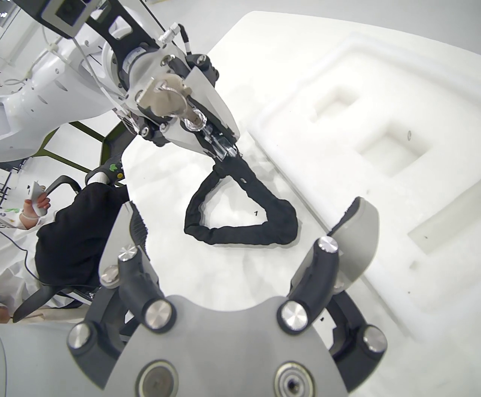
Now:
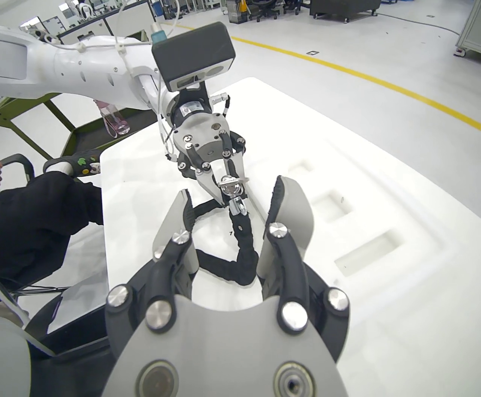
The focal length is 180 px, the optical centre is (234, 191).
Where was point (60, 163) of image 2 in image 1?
[96, 174]
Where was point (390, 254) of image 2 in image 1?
out of view
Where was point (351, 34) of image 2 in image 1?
out of view
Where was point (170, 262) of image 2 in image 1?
on the gripper
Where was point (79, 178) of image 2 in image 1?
[117, 183]
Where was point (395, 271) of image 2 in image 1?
out of view
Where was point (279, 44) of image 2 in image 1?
out of view
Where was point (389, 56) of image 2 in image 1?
out of view
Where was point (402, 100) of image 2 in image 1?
out of view
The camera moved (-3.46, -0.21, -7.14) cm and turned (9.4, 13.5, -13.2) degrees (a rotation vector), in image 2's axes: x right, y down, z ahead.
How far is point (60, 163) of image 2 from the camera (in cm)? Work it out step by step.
In image 1: (96, 174)
Lens distortion: too large to triangulate
Estimated depth ~ 65.7 cm
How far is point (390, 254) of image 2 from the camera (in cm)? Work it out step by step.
In image 1: out of view, so can't triangulate
Estimated depth ~ 22.8 cm
